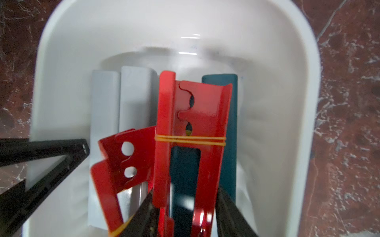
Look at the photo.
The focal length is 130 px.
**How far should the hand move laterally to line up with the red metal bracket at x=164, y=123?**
Left by 1.3 cm

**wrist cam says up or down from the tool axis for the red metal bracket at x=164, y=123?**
Up

